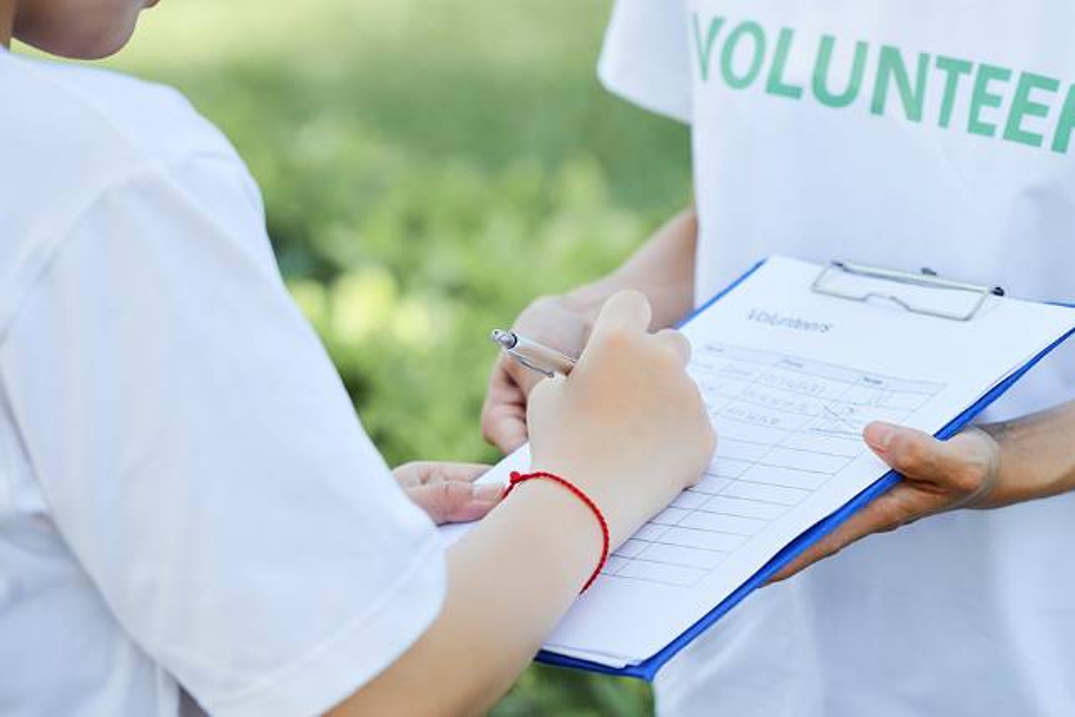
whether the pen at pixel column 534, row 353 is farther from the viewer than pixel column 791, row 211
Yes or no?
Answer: no
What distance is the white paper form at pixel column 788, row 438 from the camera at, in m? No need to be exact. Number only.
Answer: 1.33
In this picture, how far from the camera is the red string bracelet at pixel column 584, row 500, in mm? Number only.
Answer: 1205
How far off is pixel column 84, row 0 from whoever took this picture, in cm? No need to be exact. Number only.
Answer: 112
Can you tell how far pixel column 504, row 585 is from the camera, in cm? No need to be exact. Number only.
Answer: 115
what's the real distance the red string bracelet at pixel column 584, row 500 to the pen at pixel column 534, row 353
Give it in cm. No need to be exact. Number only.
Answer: 9
